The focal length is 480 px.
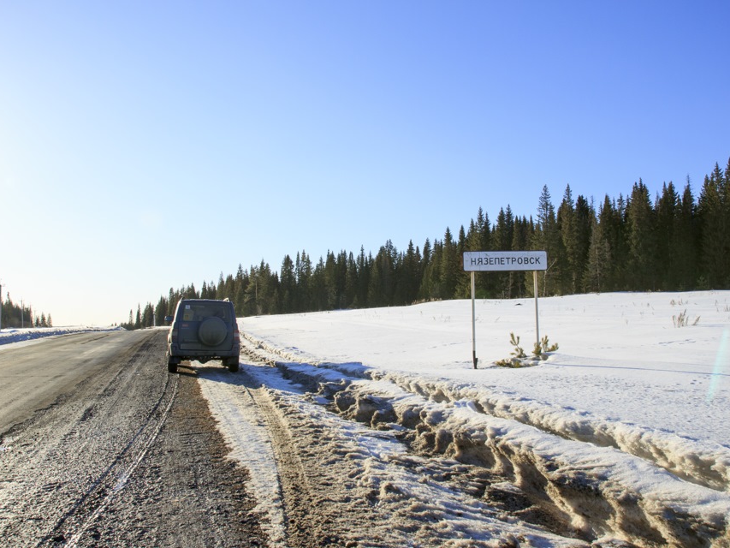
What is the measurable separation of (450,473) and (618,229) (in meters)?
74.3

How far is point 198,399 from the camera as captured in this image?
8.00 meters

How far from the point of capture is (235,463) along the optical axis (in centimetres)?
441

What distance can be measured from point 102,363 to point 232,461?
11.2 metres

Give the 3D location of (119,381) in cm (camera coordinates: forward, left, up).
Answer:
(1011, 516, -226)

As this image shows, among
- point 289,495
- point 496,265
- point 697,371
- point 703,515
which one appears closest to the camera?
point 703,515

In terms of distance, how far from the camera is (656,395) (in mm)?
5574

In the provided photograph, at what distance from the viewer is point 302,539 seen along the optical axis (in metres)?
2.93

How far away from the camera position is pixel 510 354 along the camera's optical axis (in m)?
10.3

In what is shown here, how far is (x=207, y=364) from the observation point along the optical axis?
14.4m

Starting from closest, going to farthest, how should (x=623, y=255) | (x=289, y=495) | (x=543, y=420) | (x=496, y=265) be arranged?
(x=289, y=495) < (x=543, y=420) < (x=496, y=265) < (x=623, y=255)

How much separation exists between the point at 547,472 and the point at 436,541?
1.36 m

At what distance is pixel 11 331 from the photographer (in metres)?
53.6

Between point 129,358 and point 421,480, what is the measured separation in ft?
45.6

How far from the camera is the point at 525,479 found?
3964 millimetres

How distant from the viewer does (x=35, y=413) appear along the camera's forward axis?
6.80 metres

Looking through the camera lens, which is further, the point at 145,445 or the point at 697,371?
the point at 697,371

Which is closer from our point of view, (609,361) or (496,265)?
(609,361)

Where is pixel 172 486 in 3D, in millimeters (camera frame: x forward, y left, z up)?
(3836, 1537, -1700)

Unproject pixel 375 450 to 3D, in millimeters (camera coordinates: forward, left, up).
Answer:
(4870, -105, -1797)

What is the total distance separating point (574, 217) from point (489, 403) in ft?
238

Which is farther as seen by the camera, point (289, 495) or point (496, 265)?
point (496, 265)

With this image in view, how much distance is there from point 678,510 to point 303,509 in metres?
2.41
